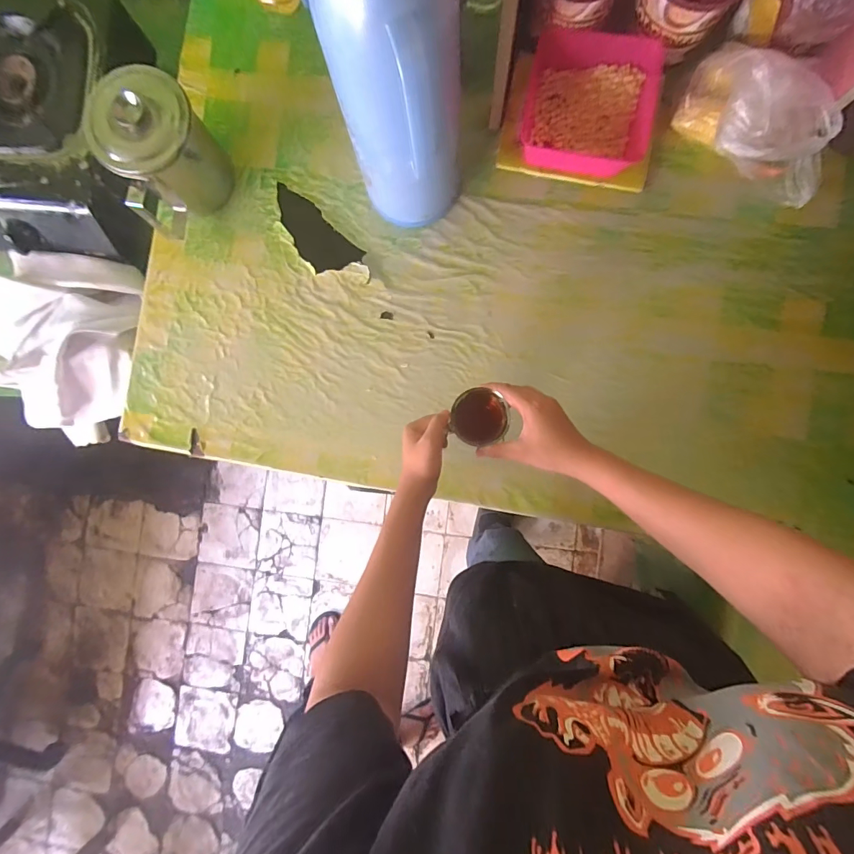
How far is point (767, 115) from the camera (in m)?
0.483
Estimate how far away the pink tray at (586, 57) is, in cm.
57.0
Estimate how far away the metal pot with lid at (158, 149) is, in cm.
56.7
